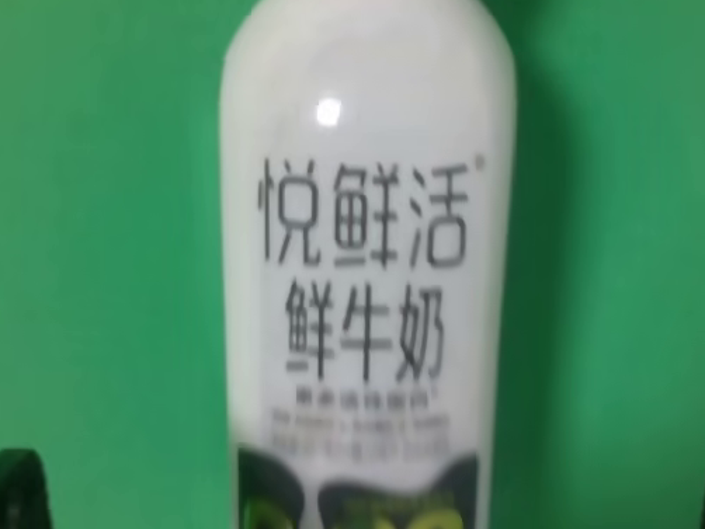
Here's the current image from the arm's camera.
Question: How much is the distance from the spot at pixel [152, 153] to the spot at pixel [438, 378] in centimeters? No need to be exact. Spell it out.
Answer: Nine centimetres.

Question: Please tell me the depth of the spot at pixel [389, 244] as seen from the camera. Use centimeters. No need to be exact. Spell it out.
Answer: Fifteen centimetres.

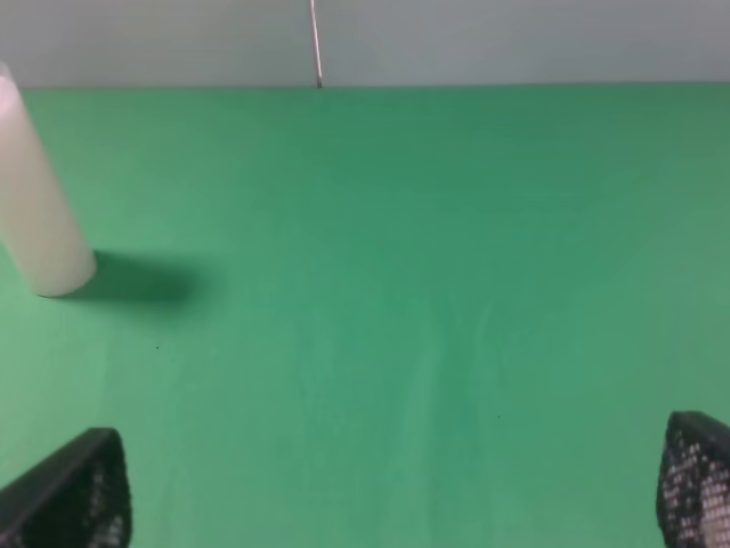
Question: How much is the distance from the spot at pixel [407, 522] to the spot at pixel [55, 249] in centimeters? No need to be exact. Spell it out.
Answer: Twenty-nine centimetres.

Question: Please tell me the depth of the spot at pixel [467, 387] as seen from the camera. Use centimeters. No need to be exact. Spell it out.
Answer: Forty-four centimetres.

